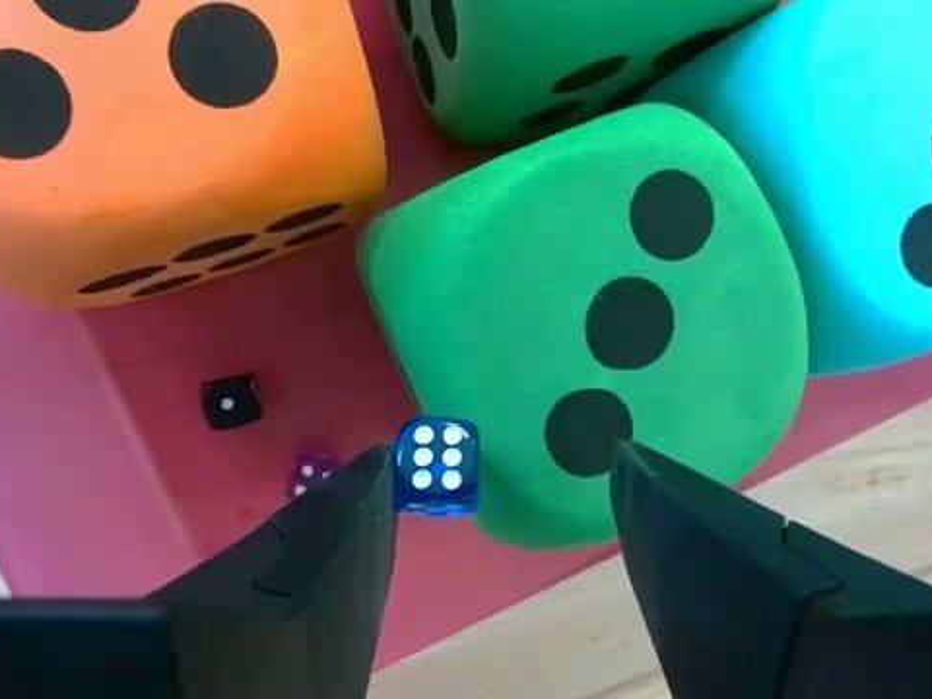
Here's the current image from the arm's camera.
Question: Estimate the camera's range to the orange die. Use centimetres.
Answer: 9.9

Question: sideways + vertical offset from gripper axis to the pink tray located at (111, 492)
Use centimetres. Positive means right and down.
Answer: [-10.9, 4.3]

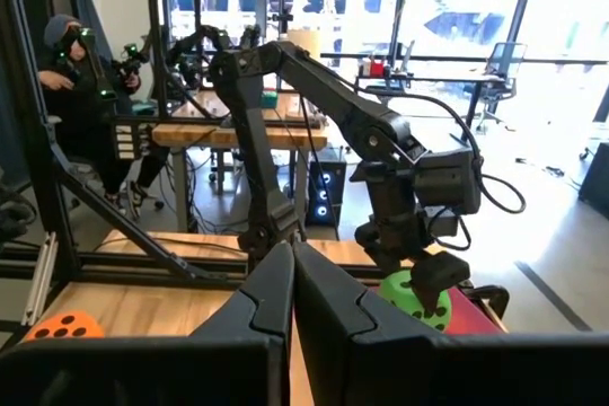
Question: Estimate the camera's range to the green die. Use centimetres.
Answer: 48.5

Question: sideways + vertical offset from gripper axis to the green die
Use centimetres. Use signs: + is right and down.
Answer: [16.4, 22.4]

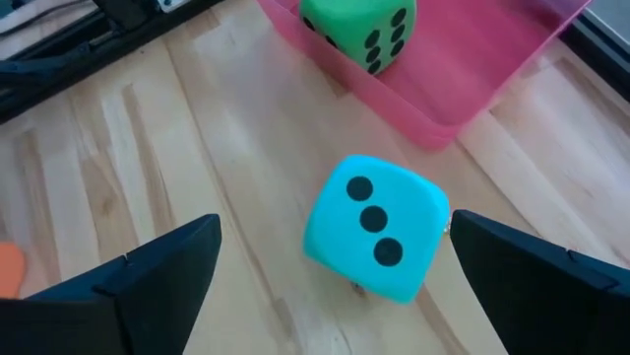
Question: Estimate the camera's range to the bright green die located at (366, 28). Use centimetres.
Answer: 25.5

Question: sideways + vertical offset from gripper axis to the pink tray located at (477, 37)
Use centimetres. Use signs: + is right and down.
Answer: [15.3, -7.2]

